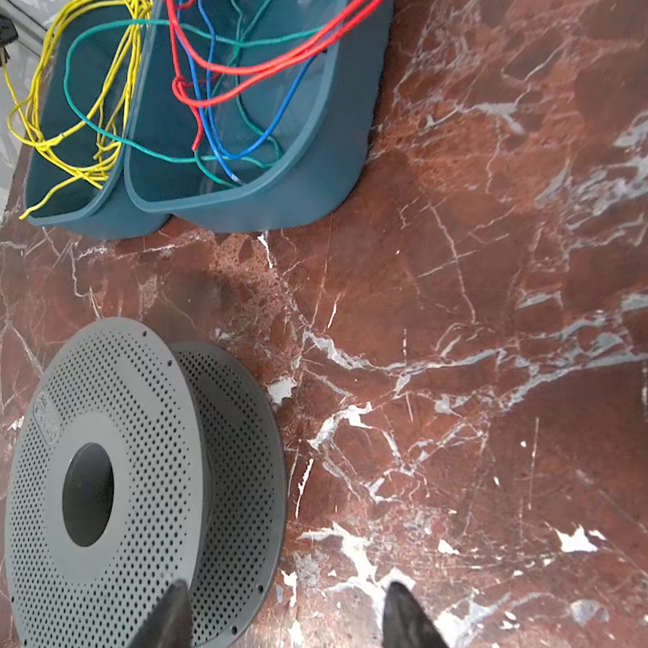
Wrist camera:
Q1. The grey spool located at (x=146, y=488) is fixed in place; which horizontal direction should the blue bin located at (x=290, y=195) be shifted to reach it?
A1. Left

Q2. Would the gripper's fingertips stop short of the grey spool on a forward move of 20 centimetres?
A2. No

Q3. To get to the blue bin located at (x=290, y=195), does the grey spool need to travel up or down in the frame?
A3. Up

